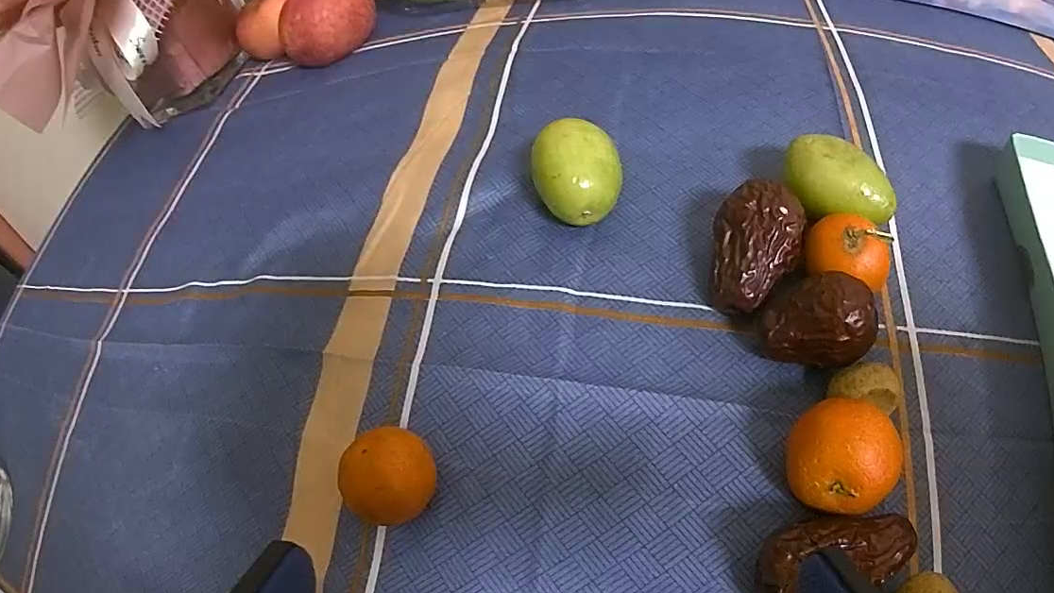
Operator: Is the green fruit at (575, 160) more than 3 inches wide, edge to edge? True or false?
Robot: false
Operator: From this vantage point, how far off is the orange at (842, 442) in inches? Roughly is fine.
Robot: 6
